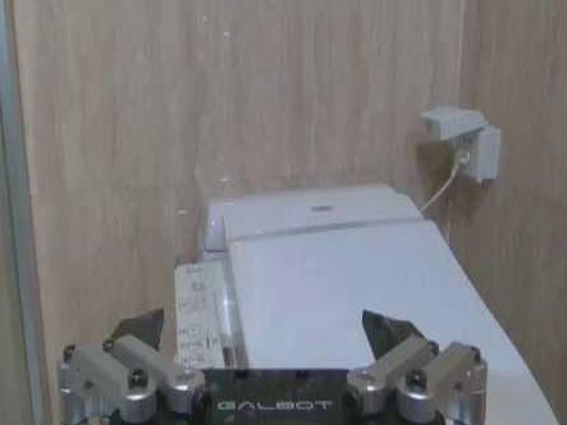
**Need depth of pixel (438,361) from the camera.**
It's 158 millimetres away.

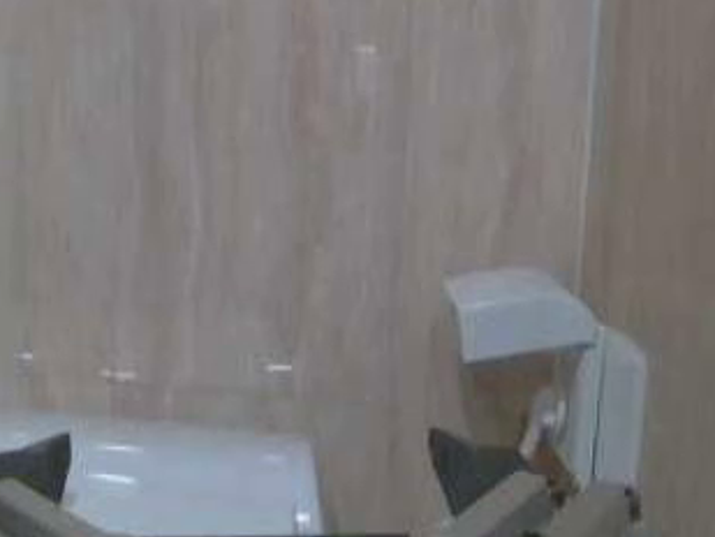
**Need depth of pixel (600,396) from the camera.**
It's 685 millimetres away.

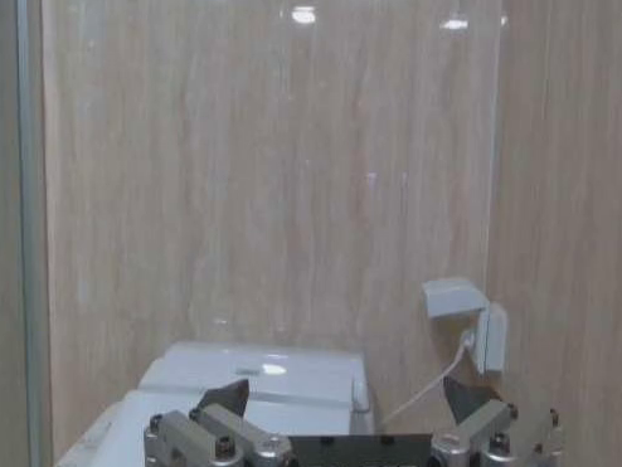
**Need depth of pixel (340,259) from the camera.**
It's 945 millimetres away.

